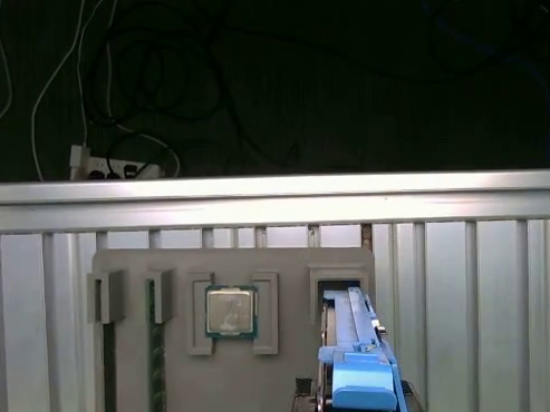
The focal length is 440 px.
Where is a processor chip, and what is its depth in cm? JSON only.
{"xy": [230, 313], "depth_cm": 31.4}
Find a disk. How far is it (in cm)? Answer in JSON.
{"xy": [351, 329], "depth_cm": 17.5}
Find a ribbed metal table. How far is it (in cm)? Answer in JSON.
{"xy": [533, 322], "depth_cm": 34.1}
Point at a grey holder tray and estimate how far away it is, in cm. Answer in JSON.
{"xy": [230, 402], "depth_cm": 32.6}
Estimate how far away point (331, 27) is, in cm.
116.6
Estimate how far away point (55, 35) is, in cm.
115.4
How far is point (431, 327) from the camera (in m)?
0.34
